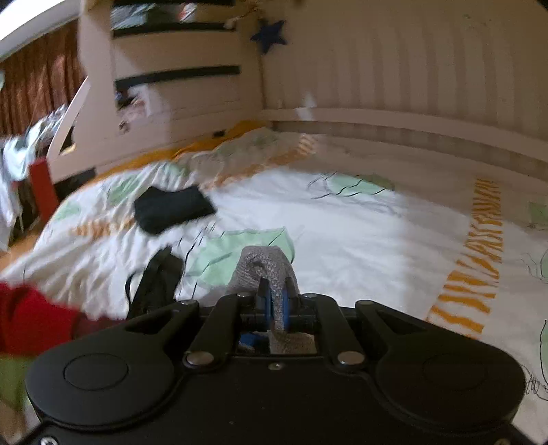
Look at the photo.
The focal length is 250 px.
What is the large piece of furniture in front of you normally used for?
It is a bed, which is normally used for sleeping and resting.
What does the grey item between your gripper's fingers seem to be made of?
It seems to be made of soft fabric.
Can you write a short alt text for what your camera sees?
A black robotic gripper holds a bunched grey cloth in front of a bed with a patterned white sheet.
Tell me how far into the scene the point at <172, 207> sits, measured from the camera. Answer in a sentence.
Seen from the camera, the point at <172, 207> lies at a depth of 70.5 cm.
